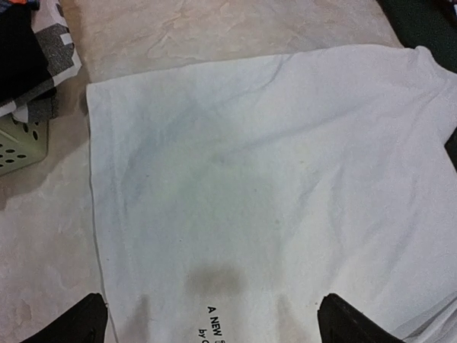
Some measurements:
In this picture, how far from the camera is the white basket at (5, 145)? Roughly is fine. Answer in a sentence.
The z-distance from the camera to the white basket is 6 inches.
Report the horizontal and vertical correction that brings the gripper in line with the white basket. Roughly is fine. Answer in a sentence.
Pointing the fingers straight at the white basket calls for a shift of 6 inches to the left and 2 inches up.
